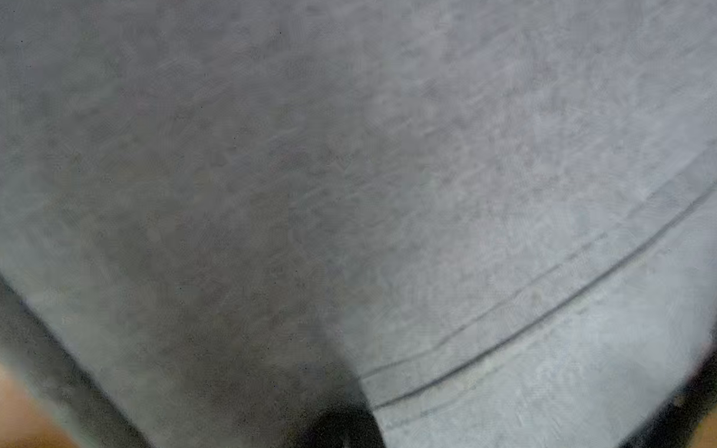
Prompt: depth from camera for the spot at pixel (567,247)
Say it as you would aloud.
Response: ten centimetres

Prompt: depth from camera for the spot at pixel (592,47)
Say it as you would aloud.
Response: nine centimetres

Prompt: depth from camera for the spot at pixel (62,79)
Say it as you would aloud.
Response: six centimetres

